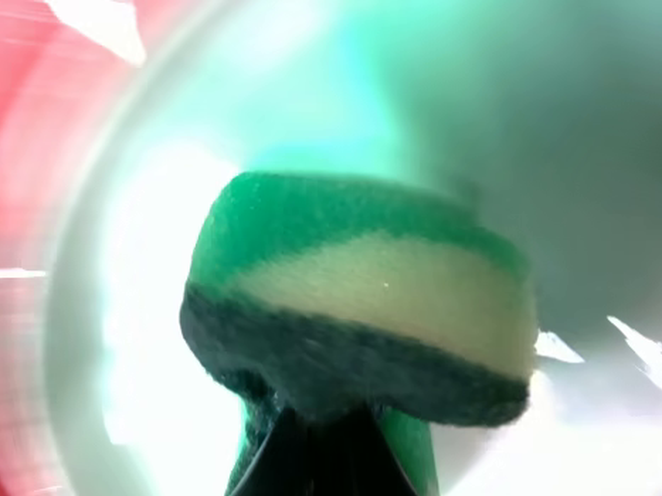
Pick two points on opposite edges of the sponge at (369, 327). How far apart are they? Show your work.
Actual size ≈ 7.2 cm
Edges: (183, 332), (535, 324)
Apparent size = √((535 − 183)² + (332 − 324)²) = 352 px
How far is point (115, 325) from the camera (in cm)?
9.0
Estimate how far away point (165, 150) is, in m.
0.078
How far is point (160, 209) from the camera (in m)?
0.082
